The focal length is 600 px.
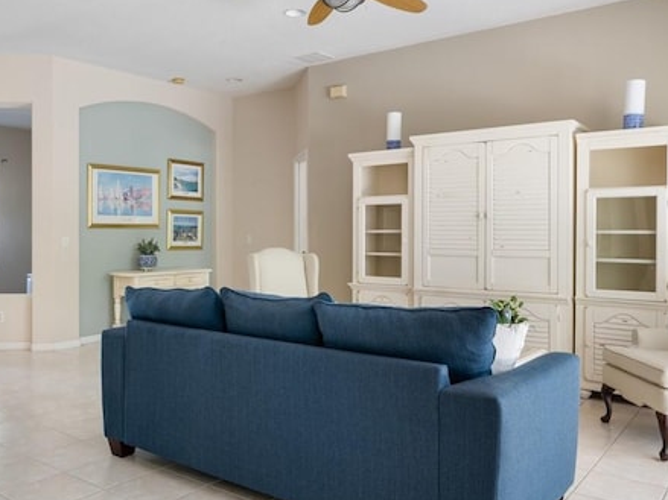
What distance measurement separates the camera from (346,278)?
6.07 meters

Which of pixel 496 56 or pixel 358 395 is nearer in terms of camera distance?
pixel 358 395

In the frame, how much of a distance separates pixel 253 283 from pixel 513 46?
2916 millimetres

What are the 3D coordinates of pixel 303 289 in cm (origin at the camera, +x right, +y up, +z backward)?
(-26, -34, -514)

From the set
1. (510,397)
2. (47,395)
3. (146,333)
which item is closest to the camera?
(510,397)

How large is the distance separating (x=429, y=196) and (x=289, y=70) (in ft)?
7.97

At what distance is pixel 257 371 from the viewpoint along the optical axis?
2493 millimetres

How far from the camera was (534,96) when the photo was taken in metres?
5.02

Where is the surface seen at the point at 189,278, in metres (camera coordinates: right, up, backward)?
(-1.65, -0.33, -6.78)

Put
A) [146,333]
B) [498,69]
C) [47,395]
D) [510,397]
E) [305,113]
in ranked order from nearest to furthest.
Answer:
[510,397] < [146,333] < [47,395] < [498,69] < [305,113]

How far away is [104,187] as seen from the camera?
631 centimetres

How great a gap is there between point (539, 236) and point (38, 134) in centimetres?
469

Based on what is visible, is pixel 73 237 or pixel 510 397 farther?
pixel 73 237

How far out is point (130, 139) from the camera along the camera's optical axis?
6.58 meters

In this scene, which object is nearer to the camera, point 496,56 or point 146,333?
point 146,333

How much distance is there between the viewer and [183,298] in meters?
2.87

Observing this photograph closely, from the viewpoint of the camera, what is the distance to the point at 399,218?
522 centimetres

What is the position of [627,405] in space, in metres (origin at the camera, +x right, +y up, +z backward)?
(2.03, -1.08, -4.32)

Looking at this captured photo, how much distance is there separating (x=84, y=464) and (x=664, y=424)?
9.92 feet

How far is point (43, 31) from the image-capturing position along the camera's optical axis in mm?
4990

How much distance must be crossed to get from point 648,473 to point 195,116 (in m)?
5.92

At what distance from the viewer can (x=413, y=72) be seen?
5612mm

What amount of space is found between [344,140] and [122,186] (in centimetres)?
250
